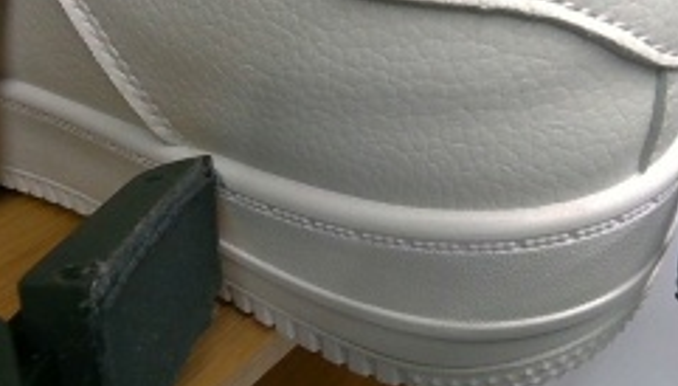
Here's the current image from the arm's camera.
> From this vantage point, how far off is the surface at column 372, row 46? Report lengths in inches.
3.4 inches
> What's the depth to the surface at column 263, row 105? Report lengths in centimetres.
10.0 centimetres
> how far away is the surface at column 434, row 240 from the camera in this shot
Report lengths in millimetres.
99 millimetres
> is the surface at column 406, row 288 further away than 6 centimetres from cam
yes
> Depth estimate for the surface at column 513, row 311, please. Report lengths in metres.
0.105 metres
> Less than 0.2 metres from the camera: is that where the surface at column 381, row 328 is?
yes
